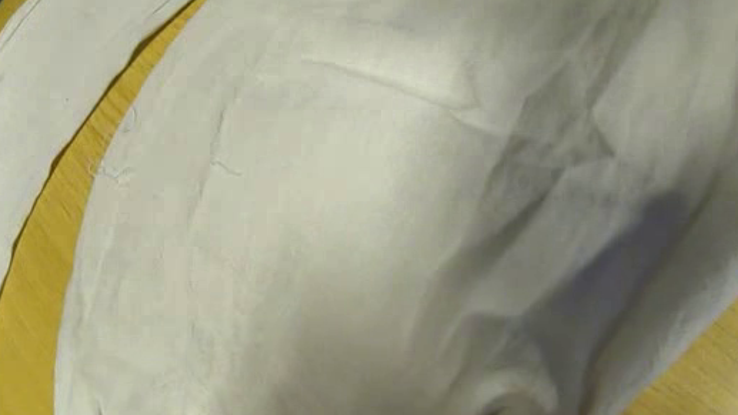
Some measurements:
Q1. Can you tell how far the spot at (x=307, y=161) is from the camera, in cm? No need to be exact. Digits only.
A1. 15

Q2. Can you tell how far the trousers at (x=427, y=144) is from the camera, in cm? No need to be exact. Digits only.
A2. 14

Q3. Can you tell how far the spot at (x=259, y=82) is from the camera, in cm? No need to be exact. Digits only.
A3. 16

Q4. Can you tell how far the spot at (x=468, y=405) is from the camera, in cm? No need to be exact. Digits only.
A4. 12

